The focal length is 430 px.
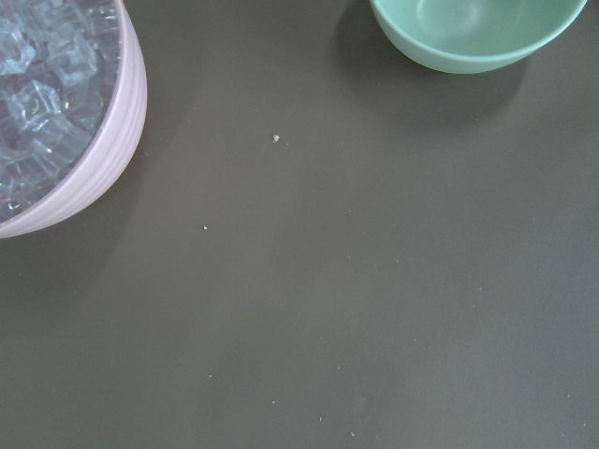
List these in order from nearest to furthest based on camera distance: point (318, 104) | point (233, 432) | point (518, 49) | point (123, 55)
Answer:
point (123, 55) → point (518, 49) → point (233, 432) → point (318, 104)

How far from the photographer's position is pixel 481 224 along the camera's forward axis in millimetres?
290

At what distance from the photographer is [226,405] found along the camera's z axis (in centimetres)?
29.2

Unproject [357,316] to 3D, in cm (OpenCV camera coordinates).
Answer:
(3.8, 6.3, 29.0)

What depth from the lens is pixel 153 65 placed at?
333 mm

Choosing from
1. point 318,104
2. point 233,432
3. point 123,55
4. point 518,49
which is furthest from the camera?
point 318,104

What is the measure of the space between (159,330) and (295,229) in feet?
0.39

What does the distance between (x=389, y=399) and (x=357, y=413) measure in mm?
23

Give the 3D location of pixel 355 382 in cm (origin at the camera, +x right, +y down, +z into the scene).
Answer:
(3.6, 10.5, 28.5)

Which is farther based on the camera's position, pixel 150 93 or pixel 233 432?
pixel 150 93

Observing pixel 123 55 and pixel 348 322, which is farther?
pixel 348 322

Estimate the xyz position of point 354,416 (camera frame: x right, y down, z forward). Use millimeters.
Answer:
(35, 126, 282)

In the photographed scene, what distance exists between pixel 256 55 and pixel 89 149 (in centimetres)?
15.3

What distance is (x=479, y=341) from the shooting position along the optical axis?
280 mm

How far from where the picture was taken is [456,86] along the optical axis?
0.30 metres

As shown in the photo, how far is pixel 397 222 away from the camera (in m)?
0.30

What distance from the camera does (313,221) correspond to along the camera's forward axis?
0.30 meters

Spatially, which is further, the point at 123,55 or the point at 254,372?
the point at 254,372

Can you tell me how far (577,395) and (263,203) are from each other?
0.24 meters

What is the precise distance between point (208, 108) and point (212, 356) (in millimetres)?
179

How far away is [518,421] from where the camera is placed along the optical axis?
0.889ft

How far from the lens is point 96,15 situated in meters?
0.25

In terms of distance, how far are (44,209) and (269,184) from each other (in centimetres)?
14.1
